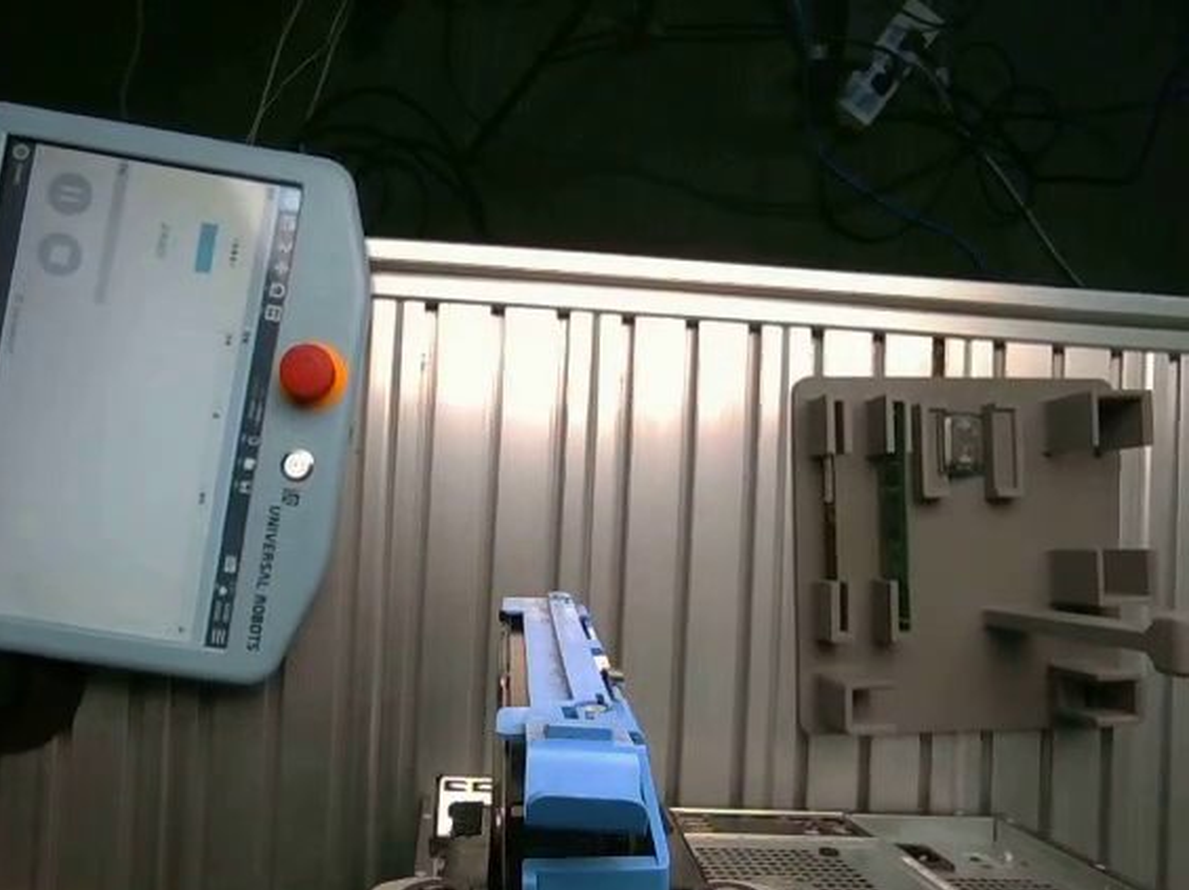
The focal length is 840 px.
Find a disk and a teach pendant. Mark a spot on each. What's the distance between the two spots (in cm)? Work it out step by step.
Disk: at (579, 844), depth ≈ 11.6 cm
Teach pendant: at (118, 402), depth ≈ 45.5 cm
Offset across the image ≈ 25.1 cm
Depth offset = 45.5 − 11.6 = 33.9 cm
Straight-line distance = √(offset across the image² + depth offset²) = √(25.1² + 33.9²) = 42.2 cm
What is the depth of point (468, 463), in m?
0.496
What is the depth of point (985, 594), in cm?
50.8
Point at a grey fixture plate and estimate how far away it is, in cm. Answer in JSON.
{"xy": [979, 556], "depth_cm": 50.8}
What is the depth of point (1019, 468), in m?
0.501
